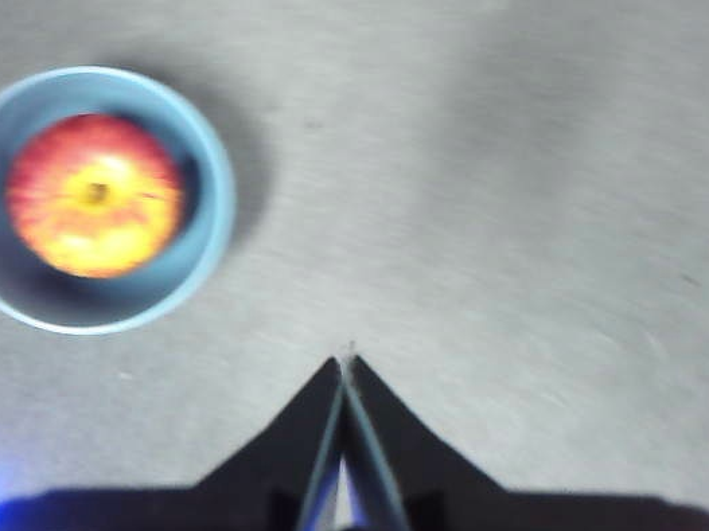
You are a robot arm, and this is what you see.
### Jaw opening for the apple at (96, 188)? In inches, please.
Around 2.8 inches, I'd say.

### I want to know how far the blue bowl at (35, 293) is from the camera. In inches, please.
Close to 11.3 inches.

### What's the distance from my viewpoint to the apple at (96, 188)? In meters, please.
0.269 meters from the camera.

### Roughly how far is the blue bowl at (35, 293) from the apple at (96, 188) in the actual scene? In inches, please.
About 2.4 inches, straight-line.

